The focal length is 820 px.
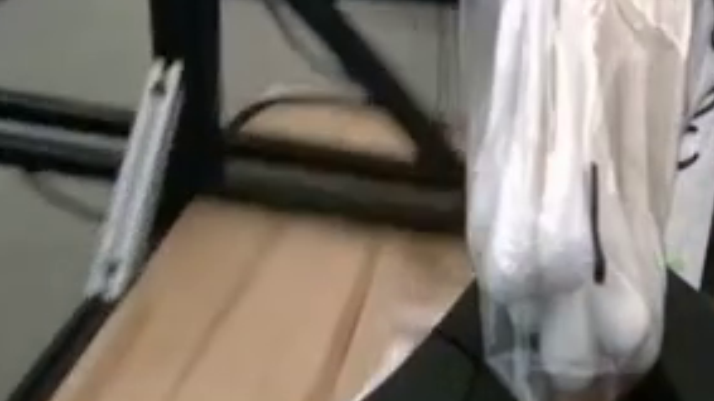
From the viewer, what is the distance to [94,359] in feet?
1.615

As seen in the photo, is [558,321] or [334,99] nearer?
[558,321]

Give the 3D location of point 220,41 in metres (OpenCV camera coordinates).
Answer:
(-0.088, -0.106, 0.559)

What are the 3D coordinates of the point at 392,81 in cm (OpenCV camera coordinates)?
(2.4, -7.7, 53.4)

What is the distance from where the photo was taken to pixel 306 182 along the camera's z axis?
0.616 m

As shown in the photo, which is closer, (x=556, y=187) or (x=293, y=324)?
(x=556, y=187)

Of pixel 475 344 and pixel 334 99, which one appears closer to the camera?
pixel 475 344

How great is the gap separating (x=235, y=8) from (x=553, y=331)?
61.2 cm

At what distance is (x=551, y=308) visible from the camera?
0.213 feet

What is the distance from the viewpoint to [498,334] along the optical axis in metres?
0.068

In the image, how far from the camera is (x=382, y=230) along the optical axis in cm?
59.7

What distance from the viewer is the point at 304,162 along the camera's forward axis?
0.639 m

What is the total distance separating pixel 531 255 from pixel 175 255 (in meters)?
0.519

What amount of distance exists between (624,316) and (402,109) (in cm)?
48.1

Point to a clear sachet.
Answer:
(553,46)

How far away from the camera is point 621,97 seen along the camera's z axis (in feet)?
0.229

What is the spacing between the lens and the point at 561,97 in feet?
0.223
